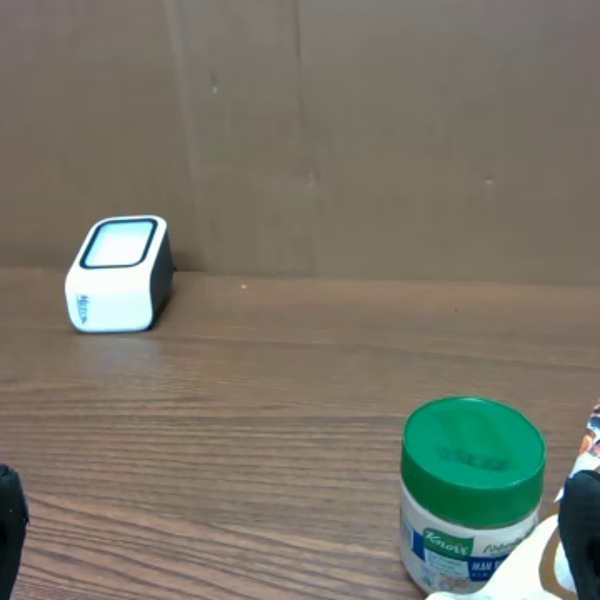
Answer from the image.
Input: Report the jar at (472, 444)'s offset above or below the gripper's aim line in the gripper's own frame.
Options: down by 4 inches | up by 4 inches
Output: down by 4 inches
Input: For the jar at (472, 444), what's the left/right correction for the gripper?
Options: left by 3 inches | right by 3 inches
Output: right by 3 inches
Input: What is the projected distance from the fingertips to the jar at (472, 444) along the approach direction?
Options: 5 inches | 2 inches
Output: 5 inches
